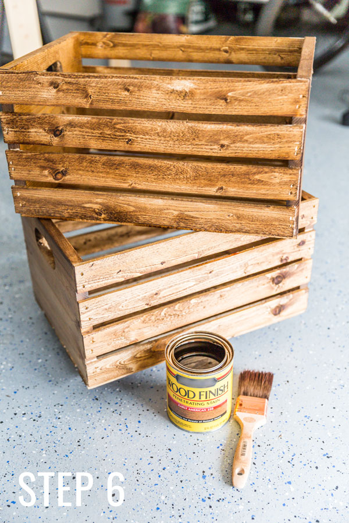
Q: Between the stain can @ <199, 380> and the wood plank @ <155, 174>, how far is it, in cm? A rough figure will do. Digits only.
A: 32
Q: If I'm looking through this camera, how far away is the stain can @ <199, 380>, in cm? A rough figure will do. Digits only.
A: 120
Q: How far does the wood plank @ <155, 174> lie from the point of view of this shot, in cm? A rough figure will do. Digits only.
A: 124
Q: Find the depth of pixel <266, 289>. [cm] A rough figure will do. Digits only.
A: 141
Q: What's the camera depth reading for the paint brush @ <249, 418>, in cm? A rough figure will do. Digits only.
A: 126
